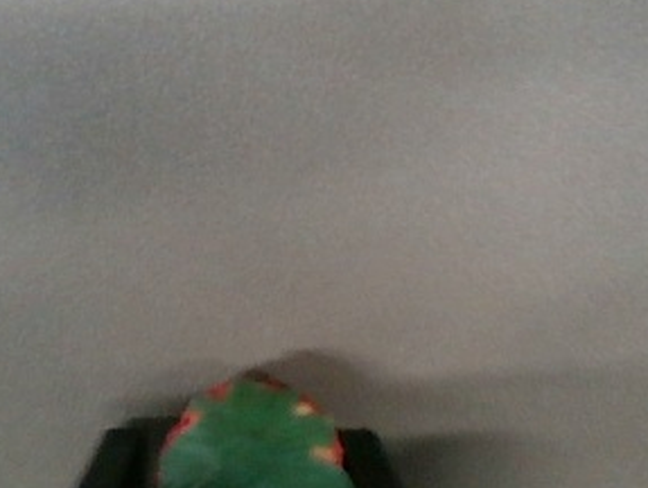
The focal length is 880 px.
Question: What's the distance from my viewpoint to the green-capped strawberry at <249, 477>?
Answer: Maybe 13.6 centimetres.

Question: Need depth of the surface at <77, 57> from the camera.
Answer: That's 13.4 centimetres.

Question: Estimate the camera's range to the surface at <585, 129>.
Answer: That's 12.9 centimetres.

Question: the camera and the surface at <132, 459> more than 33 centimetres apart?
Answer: nope

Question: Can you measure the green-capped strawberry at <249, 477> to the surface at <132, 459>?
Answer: Estimated: 2.6 centimetres.

